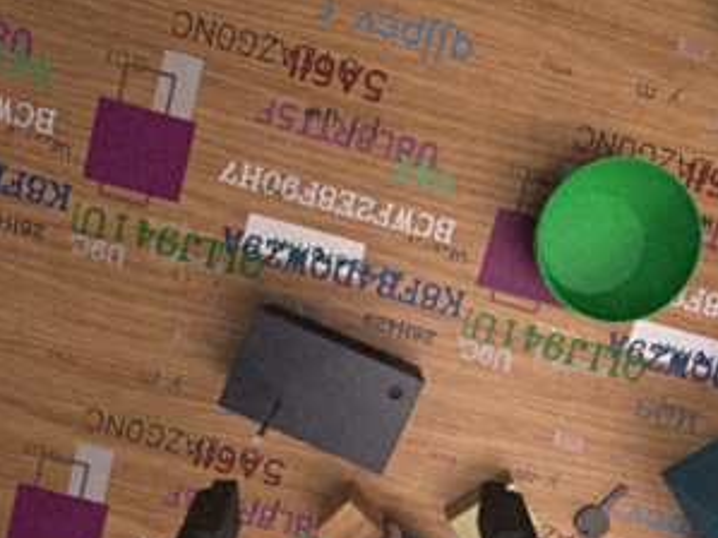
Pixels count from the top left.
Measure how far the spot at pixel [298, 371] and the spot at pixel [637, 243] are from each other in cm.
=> 23
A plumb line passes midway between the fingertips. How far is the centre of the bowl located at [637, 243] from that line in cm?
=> 16
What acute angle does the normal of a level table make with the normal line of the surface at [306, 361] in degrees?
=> 0
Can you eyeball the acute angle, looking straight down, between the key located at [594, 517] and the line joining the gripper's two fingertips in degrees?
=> 49
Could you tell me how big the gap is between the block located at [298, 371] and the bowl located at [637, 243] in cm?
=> 9
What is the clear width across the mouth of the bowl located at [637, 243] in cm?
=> 9
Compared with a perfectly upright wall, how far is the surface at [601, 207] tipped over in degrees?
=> 90
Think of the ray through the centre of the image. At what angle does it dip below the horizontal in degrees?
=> 87
